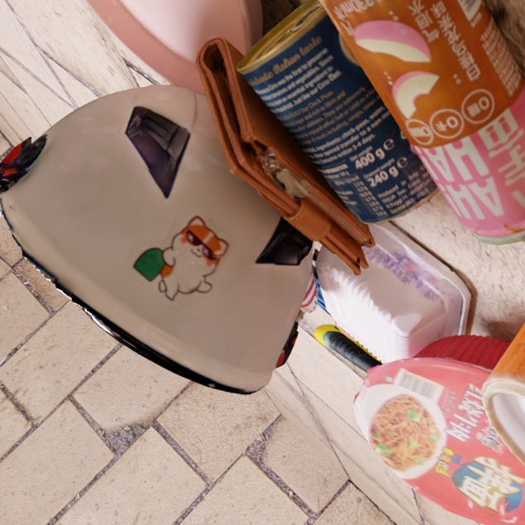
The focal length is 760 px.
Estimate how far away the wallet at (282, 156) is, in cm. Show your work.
Edge pixels: (196, 55), (357, 274)
Physical size ≈ 16.0 cm
Apparent size = √((357 − 196)² + (274 − 55)²) = 272 px
Distance = focal length × physical size ÷ apparent size = 760 × 16.0 ÷ 272 = 44.7 cm
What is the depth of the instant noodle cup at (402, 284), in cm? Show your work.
Edge pixels: (321, 249), (435, 340)
Physical size ≈ 12.5 cm
Apparent size = √((435 − 321)² + (340 − 249)²) = 146 px
Distance = focal length × physical size ÷ apparent size = 760 × 12.5 ÷ 146 = 65.1 cm
